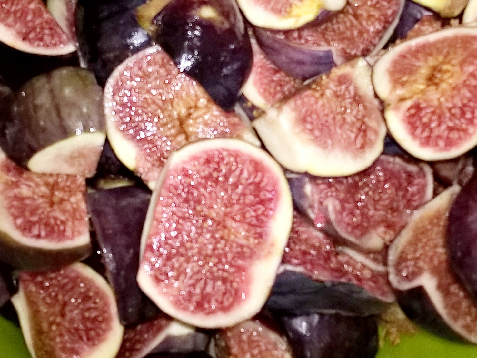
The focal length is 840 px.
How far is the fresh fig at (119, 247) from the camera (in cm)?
29.9
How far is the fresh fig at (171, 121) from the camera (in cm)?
29.2
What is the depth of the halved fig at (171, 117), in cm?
29.2
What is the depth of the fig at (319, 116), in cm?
29.4
